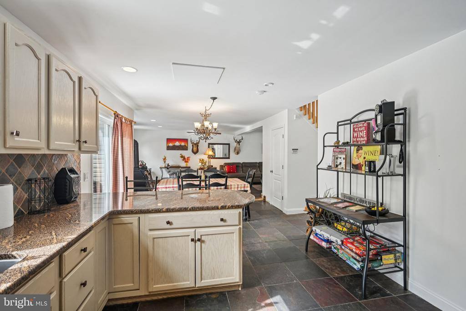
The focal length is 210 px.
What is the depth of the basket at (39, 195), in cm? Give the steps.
Edge pixels: (39, 177), (39, 213)
Actual span ≈ 29.9 cm
Span in the image = 213 − 177 = 36 px
Depth = focal length × actual span / span in the image = 210 × 29.9 / 36 = 174.4 cm
